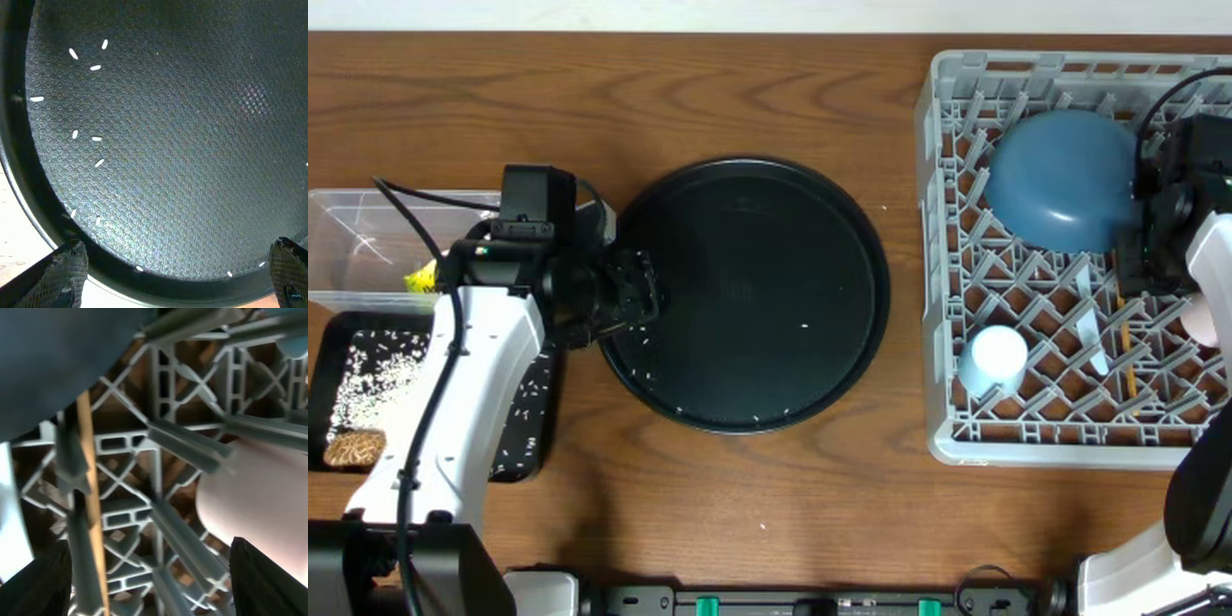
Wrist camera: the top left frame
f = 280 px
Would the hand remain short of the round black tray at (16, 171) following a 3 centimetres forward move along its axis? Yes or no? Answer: yes
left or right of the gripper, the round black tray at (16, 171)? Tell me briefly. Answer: Left.
